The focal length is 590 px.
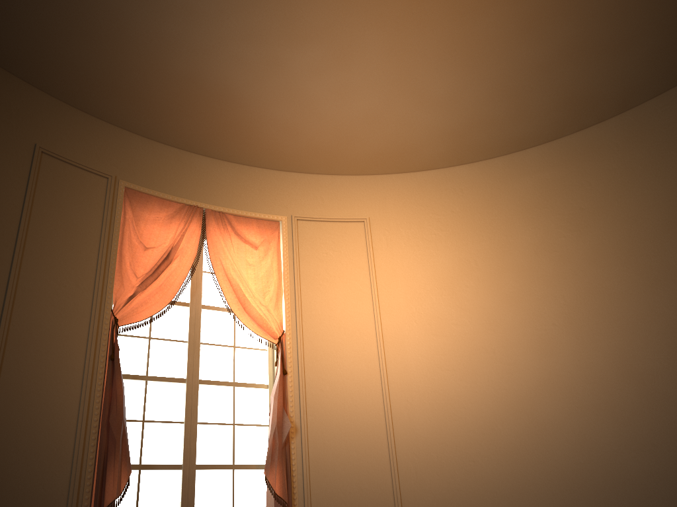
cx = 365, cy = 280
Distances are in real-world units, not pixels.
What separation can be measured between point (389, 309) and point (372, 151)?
1.44m

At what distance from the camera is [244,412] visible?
4.50 meters

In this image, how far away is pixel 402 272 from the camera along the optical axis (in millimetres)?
5110

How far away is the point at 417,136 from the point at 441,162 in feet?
1.55

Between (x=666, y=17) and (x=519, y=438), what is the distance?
3.25 metres

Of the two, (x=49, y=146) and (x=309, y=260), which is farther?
(x=309, y=260)

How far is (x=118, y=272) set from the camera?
4.19 metres

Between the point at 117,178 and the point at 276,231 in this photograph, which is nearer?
the point at 117,178

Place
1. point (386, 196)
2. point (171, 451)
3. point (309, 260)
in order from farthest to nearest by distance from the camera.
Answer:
point (386, 196) > point (309, 260) > point (171, 451)

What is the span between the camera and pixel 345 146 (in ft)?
16.9

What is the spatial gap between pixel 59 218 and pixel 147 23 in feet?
4.73

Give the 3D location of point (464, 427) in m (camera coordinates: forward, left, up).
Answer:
(4.51, -0.76, -1.13)

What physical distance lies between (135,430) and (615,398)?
3.45 meters

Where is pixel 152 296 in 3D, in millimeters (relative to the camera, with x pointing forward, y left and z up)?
(4235, 1540, -112)

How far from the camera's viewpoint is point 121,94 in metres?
4.39

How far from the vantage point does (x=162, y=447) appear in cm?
408

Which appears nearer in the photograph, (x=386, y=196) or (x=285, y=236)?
(x=285, y=236)

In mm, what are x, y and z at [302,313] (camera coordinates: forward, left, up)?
(4793, 516, -273)

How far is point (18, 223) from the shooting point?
3.79 meters

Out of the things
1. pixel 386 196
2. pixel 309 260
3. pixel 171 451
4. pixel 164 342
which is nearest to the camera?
pixel 171 451

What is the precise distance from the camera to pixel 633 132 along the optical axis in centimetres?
499

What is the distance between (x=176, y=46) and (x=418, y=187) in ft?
7.98

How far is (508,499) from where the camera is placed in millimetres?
4252
